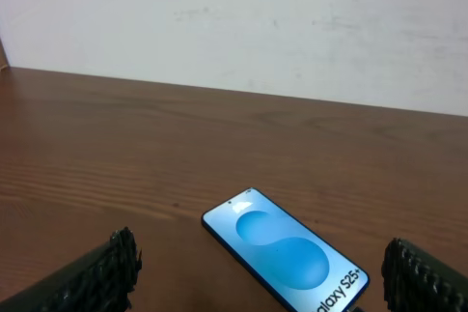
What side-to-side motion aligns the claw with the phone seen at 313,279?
right by 45 mm
